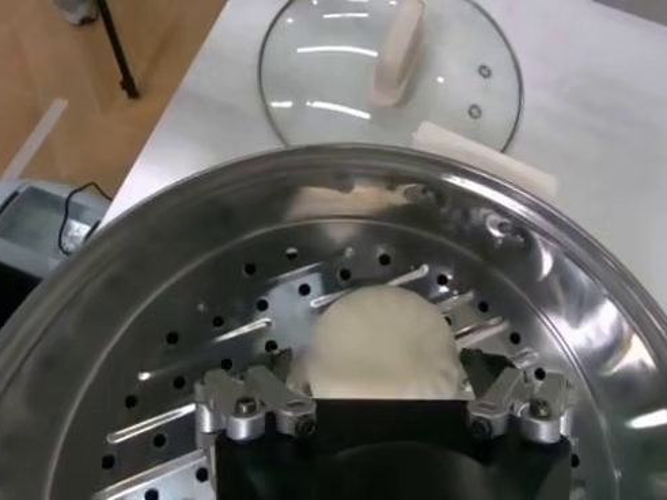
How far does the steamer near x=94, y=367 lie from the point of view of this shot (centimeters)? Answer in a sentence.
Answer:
Relative to the camera, the steamer near x=94, y=367 sits at a depth of 22.2 cm.
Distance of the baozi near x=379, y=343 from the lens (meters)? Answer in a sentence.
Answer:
The depth of the baozi near x=379, y=343 is 0.234 m.
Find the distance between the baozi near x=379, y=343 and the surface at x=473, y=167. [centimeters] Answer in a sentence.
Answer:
Measured in 3D, the distance from the baozi near x=379, y=343 to the surface at x=473, y=167 is 10.0 cm.
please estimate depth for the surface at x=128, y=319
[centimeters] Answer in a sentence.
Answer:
In camera coordinates, the surface at x=128, y=319 has a depth of 23.2 cm.
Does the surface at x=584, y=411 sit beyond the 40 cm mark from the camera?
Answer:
No
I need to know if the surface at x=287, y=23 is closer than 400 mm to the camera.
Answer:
No
